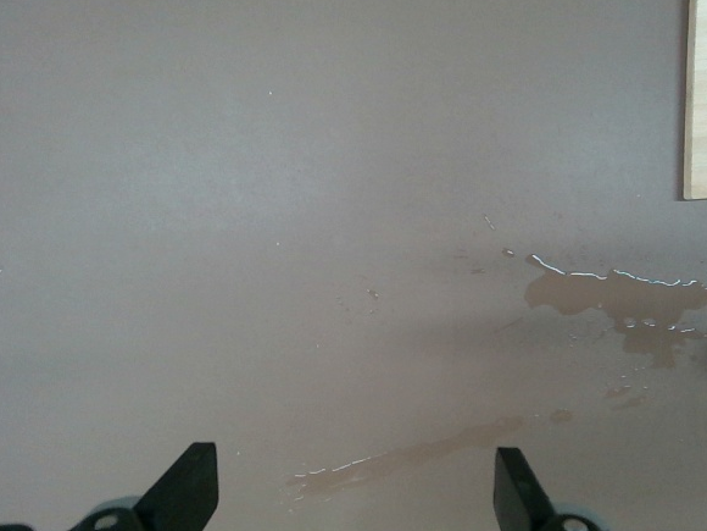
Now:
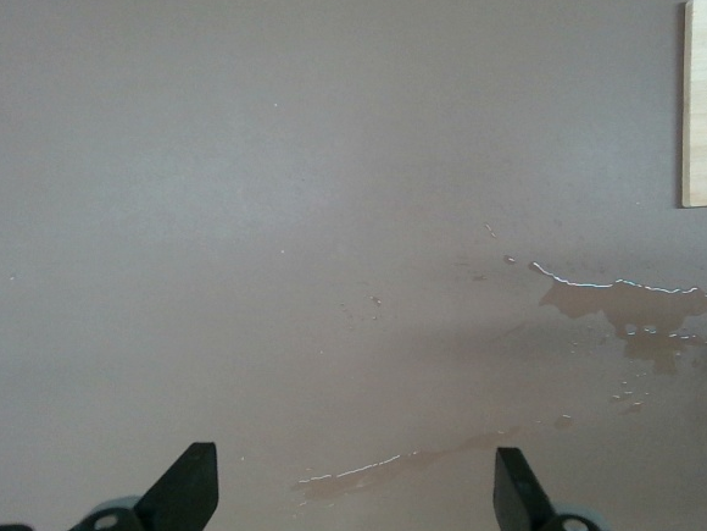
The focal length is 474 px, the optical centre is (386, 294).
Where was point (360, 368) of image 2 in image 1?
[356, 361]
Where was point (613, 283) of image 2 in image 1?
[612, 276]
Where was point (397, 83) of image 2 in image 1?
[395, 71]
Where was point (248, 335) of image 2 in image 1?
[243, 328]
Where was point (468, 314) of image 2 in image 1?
[466, 307]
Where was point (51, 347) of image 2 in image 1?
[42, 341]
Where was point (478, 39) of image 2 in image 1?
[478, 27]
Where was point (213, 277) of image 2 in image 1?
[207, 270]
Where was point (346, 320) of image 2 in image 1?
[343, 313]
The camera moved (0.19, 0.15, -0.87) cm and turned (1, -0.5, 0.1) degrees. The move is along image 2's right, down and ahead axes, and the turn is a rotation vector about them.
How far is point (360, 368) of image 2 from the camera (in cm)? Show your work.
In image 1: (356, 361)
Lens distortion: small
With the camera's turn undone = (356, 361) rotated by (-1, 0.5, -0.1) degrees = (360, 369)
Disparity in y = 369 - 368 = 1 px, too small to triangulate
Estimated depth ≈ 61.9 cm
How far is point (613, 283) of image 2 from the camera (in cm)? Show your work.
In image 1: (612, 276)
Lens distortion: small
With the camera's turn undone = (612, 276) rotated by (-1, 0.5, -0.1) degrees = (617, 284)
Disparity in x = 617 - 613 = 4 px, too small to triangulate
Estimated depth ≈ 60.4 cm
